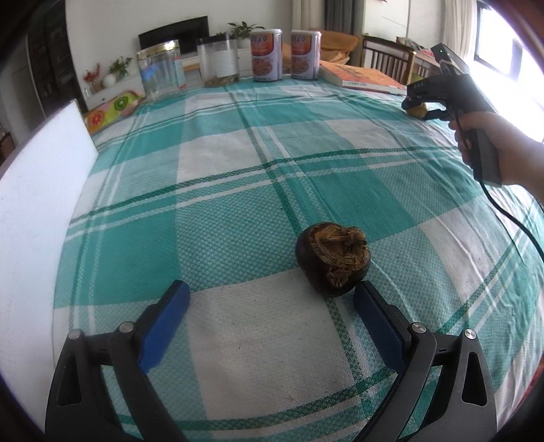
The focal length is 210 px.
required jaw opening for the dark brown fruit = 3.7cm
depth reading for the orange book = 35.6cm
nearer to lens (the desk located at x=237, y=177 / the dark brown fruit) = the dark brown fruit
